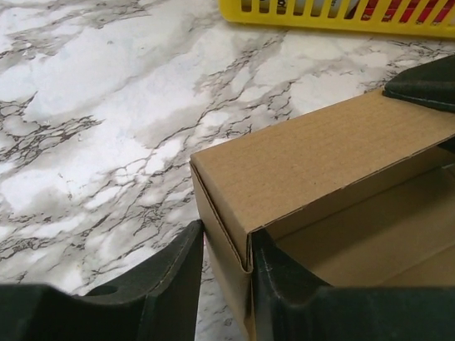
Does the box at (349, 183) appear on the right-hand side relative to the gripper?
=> Yep.
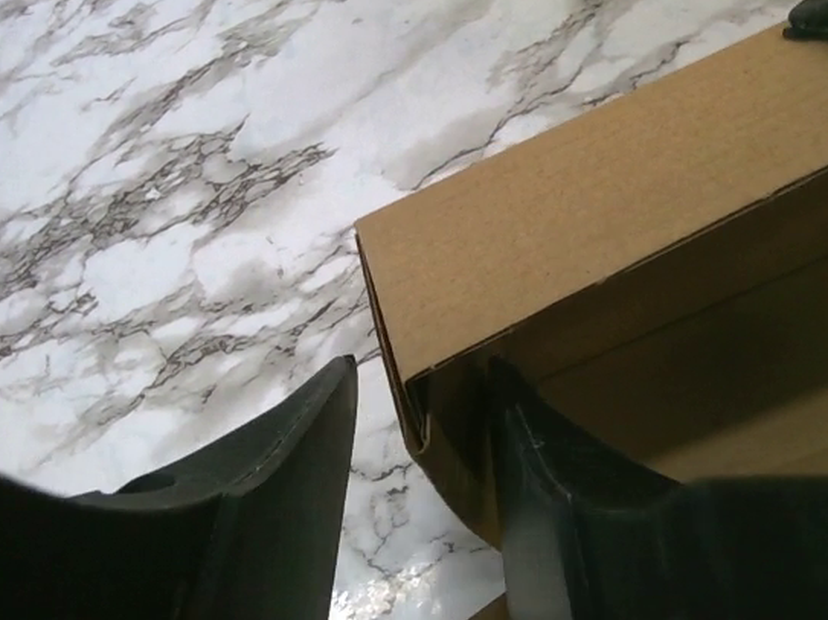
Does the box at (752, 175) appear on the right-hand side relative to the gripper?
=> Yep.
